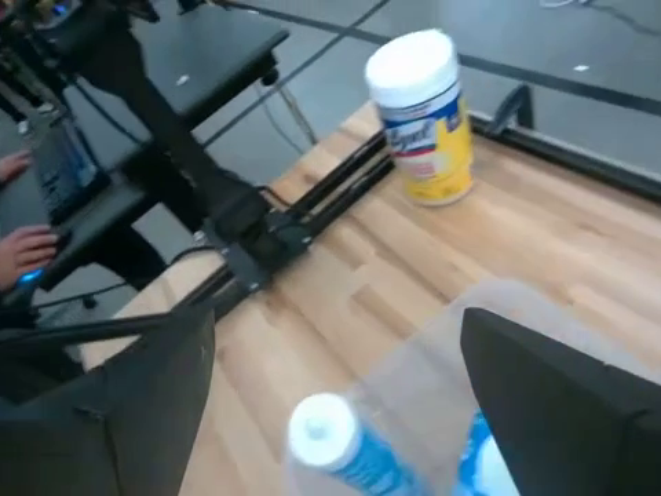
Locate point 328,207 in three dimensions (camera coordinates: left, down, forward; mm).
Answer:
(5, -65, 722)

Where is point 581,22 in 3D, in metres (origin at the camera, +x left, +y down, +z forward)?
(-1.119, -1.007, 2.066)

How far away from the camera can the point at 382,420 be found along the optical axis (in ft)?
1.64

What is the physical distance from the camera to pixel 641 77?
1761 millimetres

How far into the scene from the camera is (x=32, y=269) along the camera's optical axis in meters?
0.82

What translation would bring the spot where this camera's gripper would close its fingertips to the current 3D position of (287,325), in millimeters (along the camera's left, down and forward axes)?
(65, 91, 519)

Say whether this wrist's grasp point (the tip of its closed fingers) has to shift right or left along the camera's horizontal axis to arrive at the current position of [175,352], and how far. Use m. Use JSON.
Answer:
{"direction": "left", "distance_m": 0.030}

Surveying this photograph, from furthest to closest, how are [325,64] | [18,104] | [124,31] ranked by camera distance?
[18,104]
[325,64]
[124,31]

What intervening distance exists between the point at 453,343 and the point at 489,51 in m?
2.07

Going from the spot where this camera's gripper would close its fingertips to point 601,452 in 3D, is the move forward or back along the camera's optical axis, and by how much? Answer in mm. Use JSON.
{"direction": "back", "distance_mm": 42}

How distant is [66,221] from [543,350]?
1.02 meters

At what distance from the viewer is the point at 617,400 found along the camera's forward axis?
66 mm

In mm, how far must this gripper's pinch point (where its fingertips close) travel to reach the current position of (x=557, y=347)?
46

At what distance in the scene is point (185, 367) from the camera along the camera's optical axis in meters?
0.08

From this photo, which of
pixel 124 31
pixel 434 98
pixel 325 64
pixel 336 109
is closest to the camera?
pixel 124 31

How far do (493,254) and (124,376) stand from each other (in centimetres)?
56.5

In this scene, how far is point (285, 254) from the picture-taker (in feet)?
2.23

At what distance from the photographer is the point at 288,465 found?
1.664ft

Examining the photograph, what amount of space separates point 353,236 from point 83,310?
1956 millimetres

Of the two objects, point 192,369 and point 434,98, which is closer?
point 192,369

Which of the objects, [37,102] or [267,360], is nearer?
[267,360]

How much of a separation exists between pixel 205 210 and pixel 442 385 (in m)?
0.37

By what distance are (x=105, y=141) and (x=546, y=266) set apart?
0.83 metres

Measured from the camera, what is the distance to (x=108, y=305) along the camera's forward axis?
6.895 ft

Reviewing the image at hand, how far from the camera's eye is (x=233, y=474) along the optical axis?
0.52 m

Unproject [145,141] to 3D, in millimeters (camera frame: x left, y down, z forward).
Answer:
(353, -203, 823)

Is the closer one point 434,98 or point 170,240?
point 434,98
